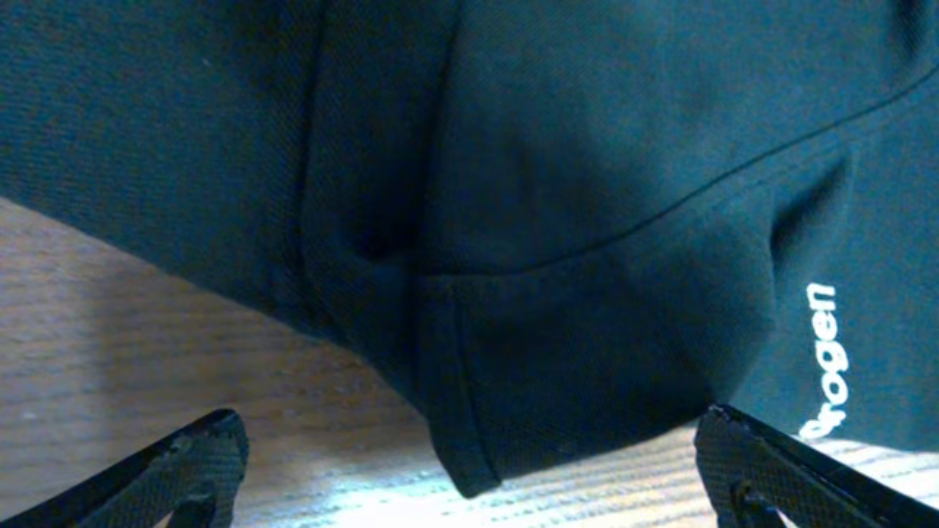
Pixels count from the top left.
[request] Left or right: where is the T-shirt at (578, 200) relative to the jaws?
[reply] right
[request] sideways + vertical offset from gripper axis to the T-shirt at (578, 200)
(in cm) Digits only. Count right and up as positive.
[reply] (2.6, 3.6)
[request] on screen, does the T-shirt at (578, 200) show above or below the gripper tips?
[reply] above
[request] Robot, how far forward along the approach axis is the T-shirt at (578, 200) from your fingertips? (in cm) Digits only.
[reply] 3.9
